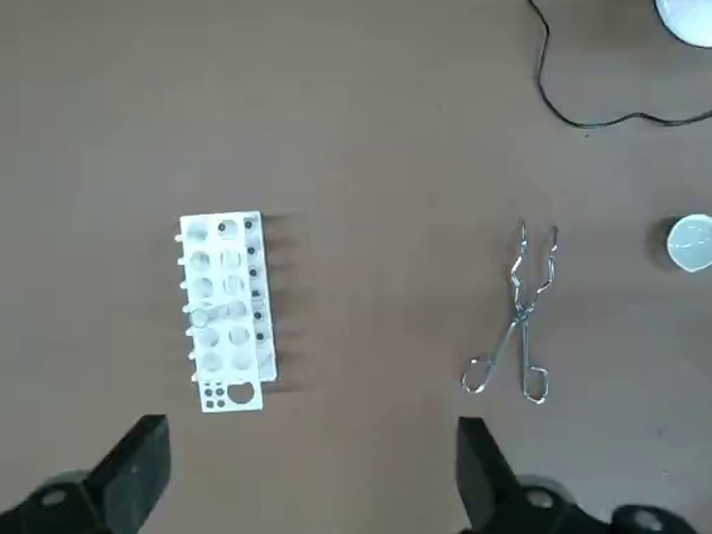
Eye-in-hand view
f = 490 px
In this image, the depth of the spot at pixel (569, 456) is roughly sixty-six centimetres.
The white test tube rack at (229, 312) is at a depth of fifty-four centimetres.
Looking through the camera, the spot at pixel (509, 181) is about sixty-one centimetres away.
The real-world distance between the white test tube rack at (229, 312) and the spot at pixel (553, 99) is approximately forty-six centimetres.
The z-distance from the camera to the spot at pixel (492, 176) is sixty-one centimetres.
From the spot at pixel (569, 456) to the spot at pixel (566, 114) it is forty-four centimetres.
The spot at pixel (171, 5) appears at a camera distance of fifty-eight centimetres.
